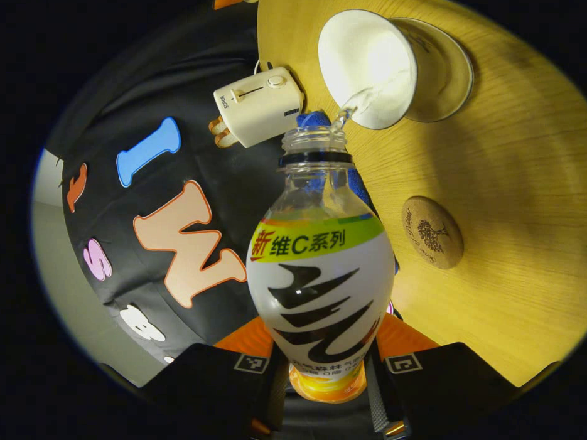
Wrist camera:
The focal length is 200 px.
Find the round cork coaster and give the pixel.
(432, 232)
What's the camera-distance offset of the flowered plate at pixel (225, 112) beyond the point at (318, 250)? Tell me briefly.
No flowered plate in view, so I can't say.
